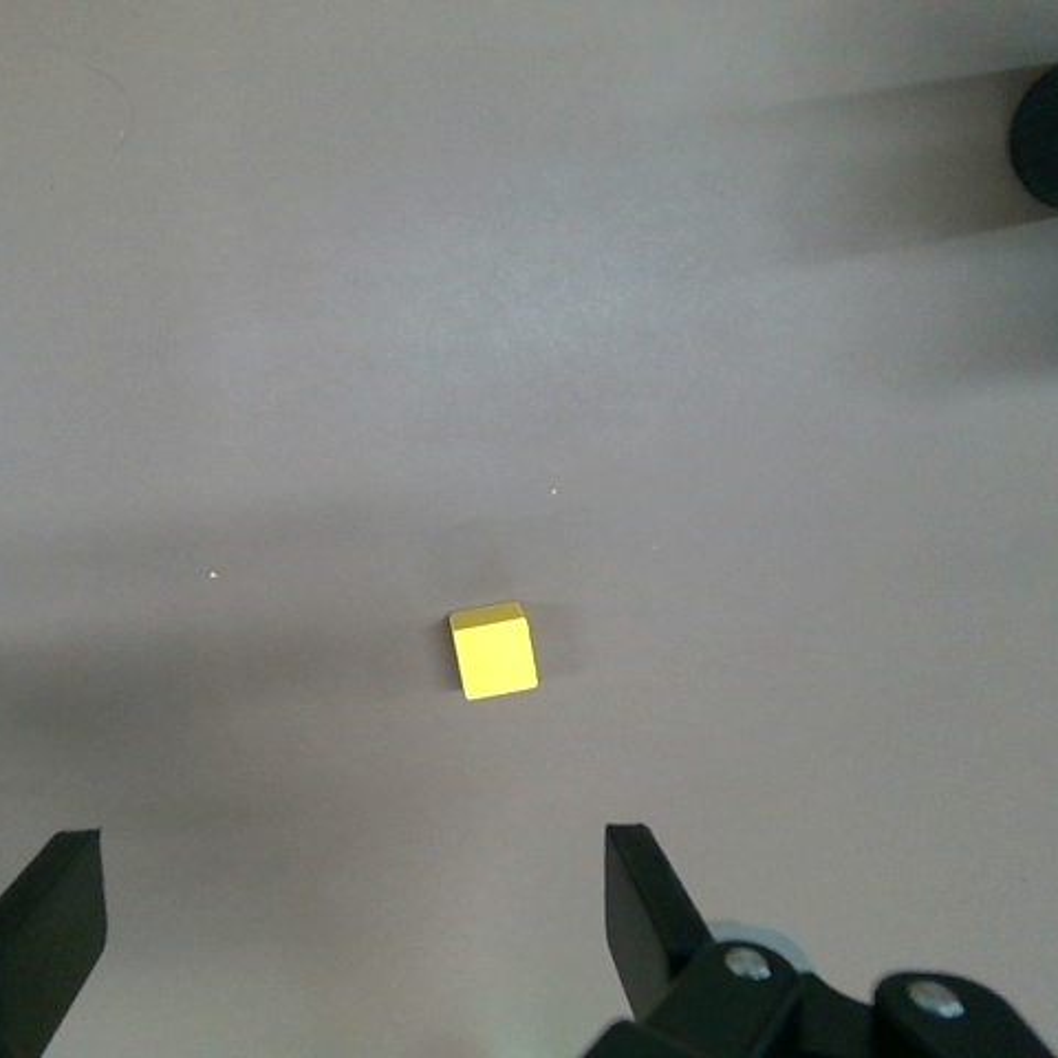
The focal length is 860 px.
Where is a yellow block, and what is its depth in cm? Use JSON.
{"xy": [490, 638], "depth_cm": 56.4}
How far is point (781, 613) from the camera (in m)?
0.612
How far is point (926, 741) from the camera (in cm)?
62.8
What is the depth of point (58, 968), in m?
0.131
